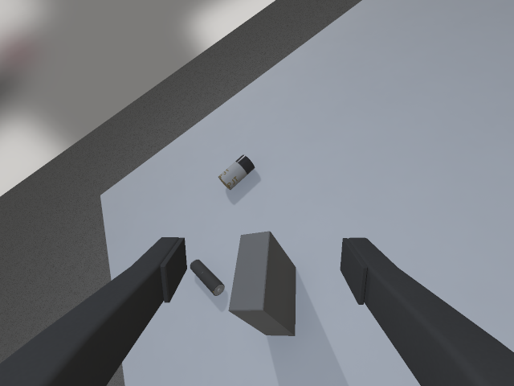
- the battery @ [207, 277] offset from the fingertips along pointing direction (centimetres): 20.6
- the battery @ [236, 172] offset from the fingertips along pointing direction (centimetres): 34.6
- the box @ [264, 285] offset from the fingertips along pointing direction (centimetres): 9.7
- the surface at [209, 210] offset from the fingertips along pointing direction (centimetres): 33.6
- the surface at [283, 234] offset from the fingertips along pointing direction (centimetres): 23.8
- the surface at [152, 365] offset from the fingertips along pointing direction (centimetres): 15.2
